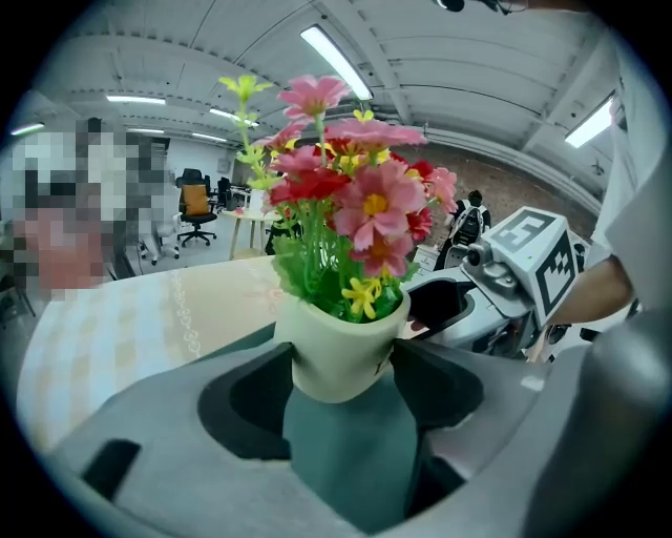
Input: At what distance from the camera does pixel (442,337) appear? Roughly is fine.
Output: Approximately 11cm.
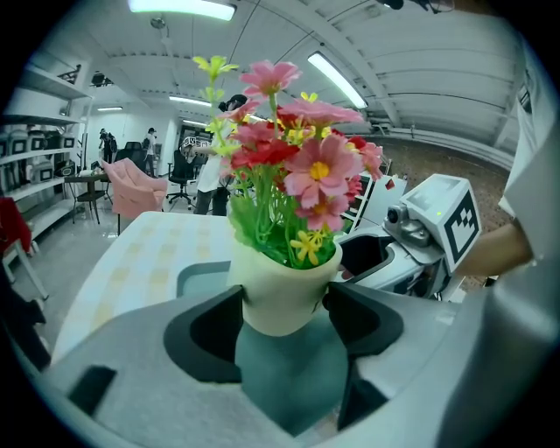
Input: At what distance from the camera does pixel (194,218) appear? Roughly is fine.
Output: Approximately 35cm.
